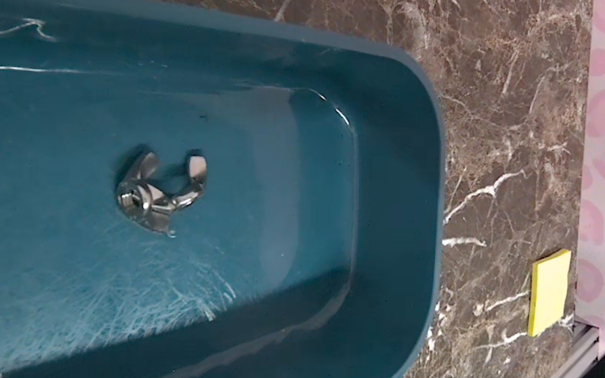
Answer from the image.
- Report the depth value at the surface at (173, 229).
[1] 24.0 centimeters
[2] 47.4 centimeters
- [1] 24.0 centimeters
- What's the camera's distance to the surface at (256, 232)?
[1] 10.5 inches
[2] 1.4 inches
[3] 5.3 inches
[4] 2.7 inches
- [1] 10.5 inches
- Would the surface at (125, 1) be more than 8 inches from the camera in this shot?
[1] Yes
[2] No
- [2] No
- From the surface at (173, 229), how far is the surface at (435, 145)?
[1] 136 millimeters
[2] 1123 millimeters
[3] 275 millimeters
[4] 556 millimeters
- [1] 136 millimeters
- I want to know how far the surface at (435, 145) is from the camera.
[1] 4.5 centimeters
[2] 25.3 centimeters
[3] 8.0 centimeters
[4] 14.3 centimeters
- [2] 25.3 centimeters
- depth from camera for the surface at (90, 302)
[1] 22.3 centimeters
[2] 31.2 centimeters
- [1] 22.3 centimeters
